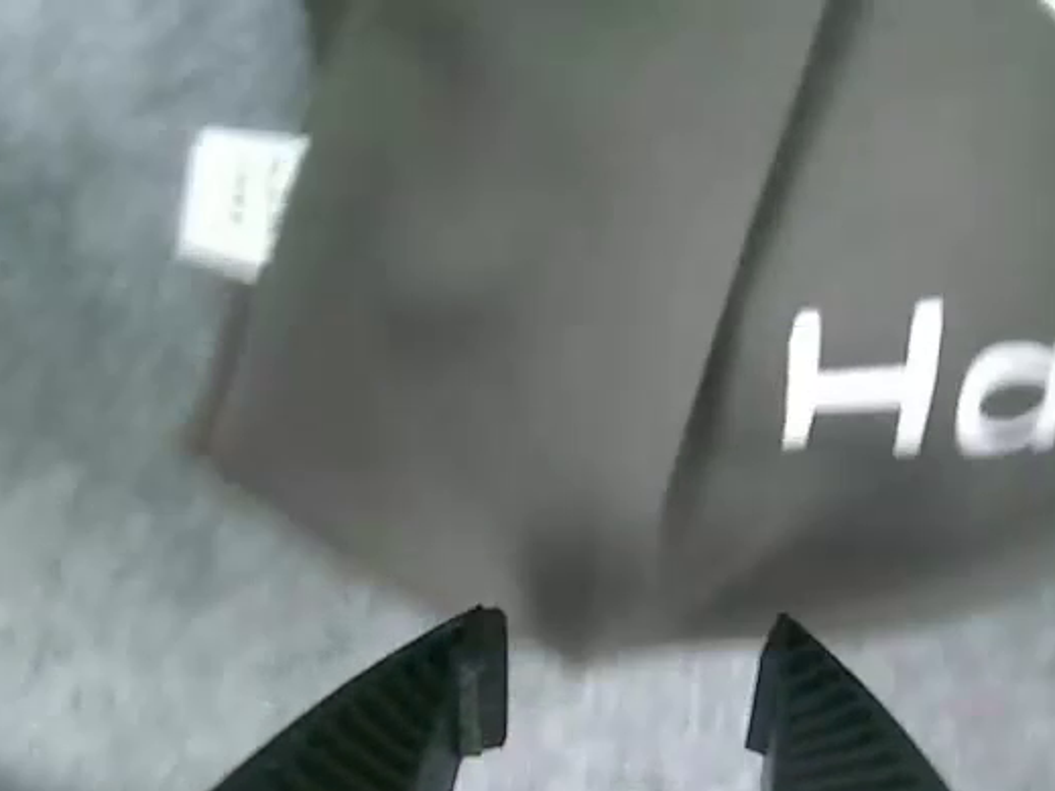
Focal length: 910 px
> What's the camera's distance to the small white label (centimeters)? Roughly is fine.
14 cm or so.
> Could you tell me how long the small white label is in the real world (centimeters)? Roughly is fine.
It measures roughly 2 cm.
